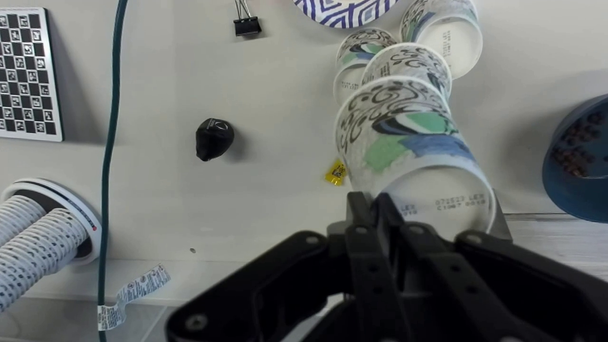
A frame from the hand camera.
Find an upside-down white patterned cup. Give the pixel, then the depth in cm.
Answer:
column 408, row 128, 18 cm
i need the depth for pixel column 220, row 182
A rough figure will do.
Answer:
62 cm
